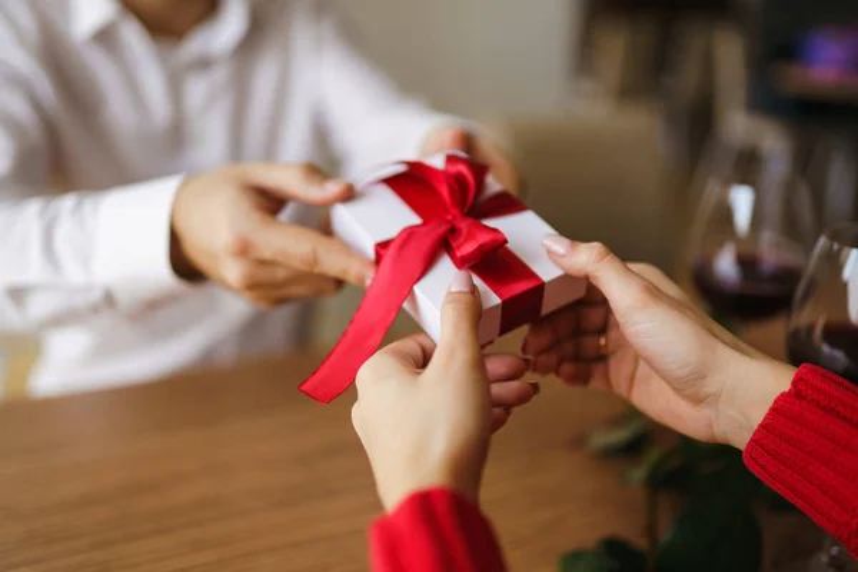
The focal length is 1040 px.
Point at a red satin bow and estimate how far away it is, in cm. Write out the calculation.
Pixel: (422, 253)
Edge pixels: (308, 393), (496, 193)
Size in the image = √((496 − 308)² + (393 − 193)²) = 274 px
Actual size ≈ 12.6 cm
Distance from the camera = focal length × actual size ÷ size in the image = 1040 × 12.6 ÷ 274 = 47.8 cm
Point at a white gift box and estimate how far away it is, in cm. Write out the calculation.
Pixel: (434, 286)
Edge pixels: (333, 209), (579, 298)
Size in the image = √((579 − 333)² + (298 − 209)²) = 262 px
Actual size ≈ 12.6 cm
Distance from the camera = focal length × actual size ÷ size in the image = 1040 × 12.6 ÷ 262 = 50.0 cm
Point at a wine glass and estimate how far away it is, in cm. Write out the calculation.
Pixel: (751, 226)
Edge pixels: (742, 323), (758, 122)
Size in the image = √((758 − 742)² + (323 − 122)²) = 202 px
Actual size ≈ 12.3 cm
Distance from the camera = focal length × actual size ÷ size in the image = 1040 × 12.3 ÷ 202 = 63.3 cm
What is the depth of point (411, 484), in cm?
37.5
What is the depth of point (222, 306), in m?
0.781
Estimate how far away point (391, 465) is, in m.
0.384
